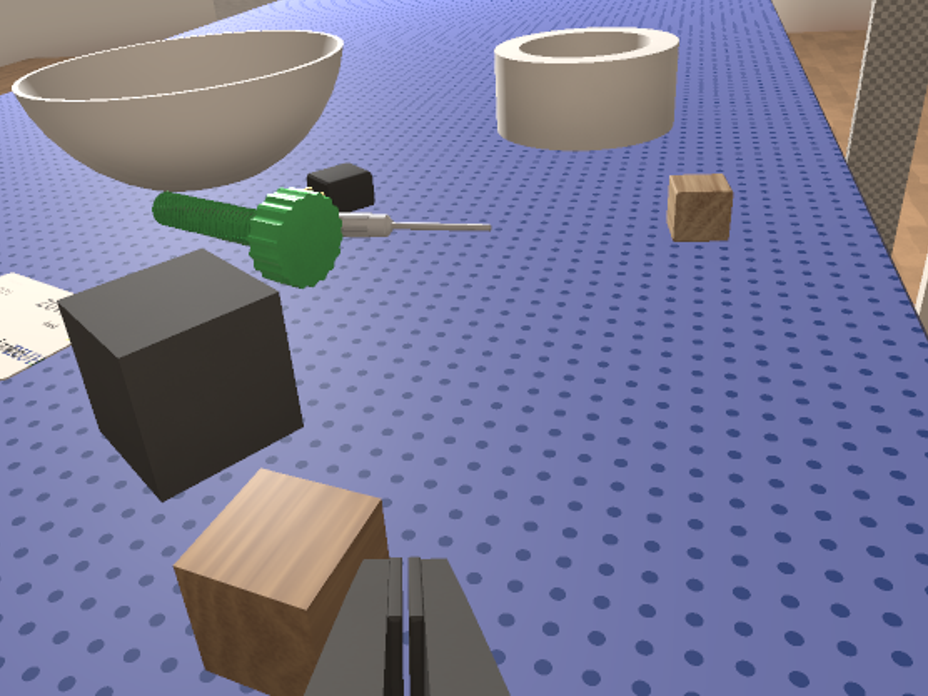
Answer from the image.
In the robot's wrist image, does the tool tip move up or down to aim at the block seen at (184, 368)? Up
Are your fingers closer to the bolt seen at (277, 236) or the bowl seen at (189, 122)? The bolt
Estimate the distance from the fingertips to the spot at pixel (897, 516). 12.9 centimeters
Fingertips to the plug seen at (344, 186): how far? 27.6 centimeters
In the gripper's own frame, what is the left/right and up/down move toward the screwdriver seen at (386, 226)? 0.7 centimeters left, 6.4 centimeters up
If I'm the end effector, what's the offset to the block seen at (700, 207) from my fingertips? 11.8 centimeters right, 7.0 centimeters up, 19.7 centimeters forward
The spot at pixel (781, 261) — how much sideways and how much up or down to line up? 14.4 centimeters right, 5.0 centimeters up
